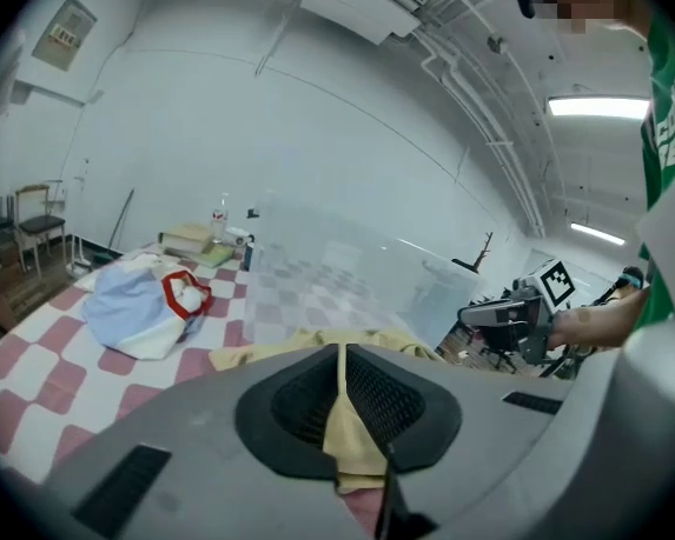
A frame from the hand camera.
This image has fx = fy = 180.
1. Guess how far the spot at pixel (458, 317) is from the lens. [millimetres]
roughly 254 millimetres
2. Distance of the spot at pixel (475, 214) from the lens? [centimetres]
roughly 235.8 centimetres
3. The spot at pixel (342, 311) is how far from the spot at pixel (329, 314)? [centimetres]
roughly 2.6 centimetres
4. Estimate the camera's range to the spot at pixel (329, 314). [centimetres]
roughly 34.2 centimetres
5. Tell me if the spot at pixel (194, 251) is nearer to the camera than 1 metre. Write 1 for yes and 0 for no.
1
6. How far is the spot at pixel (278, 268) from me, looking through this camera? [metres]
roughly 0.280 metres
